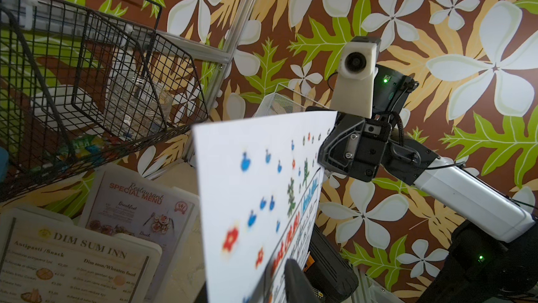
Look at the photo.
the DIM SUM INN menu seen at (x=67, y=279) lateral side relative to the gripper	Left
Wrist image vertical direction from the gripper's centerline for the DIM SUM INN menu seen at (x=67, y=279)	Down
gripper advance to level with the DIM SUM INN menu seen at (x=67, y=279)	9.6 cm
